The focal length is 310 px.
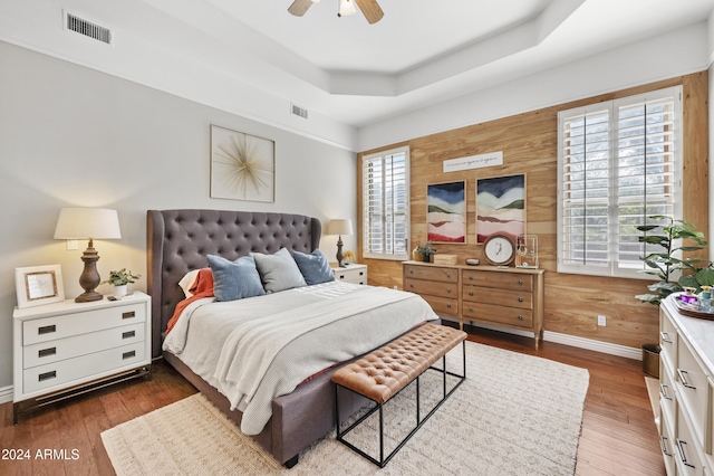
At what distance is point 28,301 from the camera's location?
2.24m

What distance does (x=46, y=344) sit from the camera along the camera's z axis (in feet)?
6.92

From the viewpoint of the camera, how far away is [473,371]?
274 cm

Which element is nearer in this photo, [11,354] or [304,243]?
[11,354]

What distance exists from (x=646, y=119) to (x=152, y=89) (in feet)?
15.4

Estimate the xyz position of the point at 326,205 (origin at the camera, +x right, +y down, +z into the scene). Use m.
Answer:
(-0.48, -0.52, 4.86)

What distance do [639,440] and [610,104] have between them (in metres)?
2.94

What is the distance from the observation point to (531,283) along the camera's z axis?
3.25 m

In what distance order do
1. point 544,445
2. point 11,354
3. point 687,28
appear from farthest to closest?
point 687,28, point 11,354, point 544,445

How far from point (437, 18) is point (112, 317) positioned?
3846 mm

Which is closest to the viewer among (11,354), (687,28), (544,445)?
(544,445)

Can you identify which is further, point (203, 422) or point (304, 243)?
point (304, 243)

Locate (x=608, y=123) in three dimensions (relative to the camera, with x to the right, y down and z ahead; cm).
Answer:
(251, -114, 309)

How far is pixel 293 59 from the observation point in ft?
11.7

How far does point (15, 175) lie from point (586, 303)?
5.21m

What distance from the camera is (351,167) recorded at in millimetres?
5312

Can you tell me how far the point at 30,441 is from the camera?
1.85 metres

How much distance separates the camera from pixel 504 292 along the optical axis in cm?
343

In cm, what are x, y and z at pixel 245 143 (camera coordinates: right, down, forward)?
(-134, -114, 374)

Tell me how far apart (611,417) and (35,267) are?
4.28m

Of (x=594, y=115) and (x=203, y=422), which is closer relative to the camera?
(x=203, y=422)

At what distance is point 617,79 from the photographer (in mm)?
3059

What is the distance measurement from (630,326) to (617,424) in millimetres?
1472
